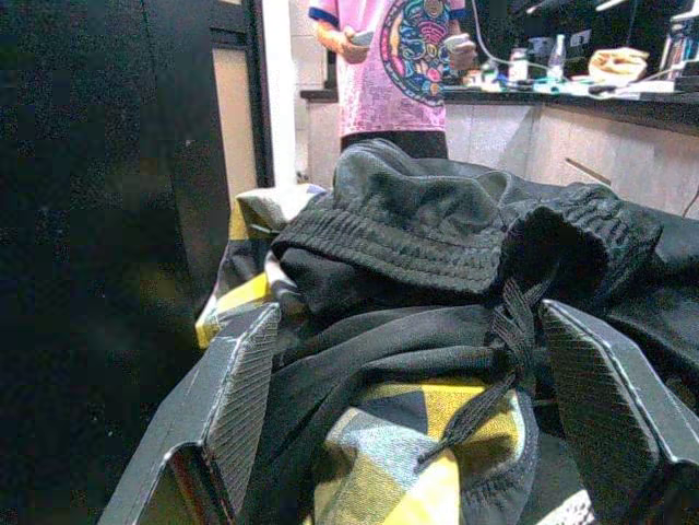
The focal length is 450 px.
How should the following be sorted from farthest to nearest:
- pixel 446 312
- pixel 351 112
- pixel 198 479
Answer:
pixel 351 112
pixel 446 312
pixel 198 479

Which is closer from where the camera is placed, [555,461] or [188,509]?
[188,509]

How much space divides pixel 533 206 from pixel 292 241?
115mm

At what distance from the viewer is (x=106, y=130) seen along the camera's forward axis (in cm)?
25.6

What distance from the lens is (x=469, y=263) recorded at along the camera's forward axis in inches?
7.79

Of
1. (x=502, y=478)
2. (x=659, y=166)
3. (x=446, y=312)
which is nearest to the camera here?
(x=502, y=478)

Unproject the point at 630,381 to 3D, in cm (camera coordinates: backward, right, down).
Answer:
(-7.5, 4.6, 2.0)

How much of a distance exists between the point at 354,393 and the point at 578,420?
0.293ft

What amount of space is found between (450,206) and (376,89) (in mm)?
993

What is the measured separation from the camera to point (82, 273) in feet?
0.794

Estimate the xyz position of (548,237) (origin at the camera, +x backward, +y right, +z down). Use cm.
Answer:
(-16.1, 7.0, -0.9)

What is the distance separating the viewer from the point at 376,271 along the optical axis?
0.674 feet

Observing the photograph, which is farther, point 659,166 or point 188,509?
point 659,166

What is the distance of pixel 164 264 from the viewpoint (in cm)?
31.7

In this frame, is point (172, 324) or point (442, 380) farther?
point (172, 324)

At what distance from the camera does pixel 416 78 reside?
1128mm

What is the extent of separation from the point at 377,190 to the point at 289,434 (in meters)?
0.118

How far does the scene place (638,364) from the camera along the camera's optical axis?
0.078 metres

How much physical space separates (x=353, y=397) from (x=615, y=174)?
1.181 m

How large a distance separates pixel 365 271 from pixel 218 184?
23.6 centimetres

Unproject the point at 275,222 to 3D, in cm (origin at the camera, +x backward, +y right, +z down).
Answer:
(-32.1, -5.6, -2.8)

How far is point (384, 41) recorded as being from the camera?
3.622ft

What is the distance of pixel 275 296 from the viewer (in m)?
0.219
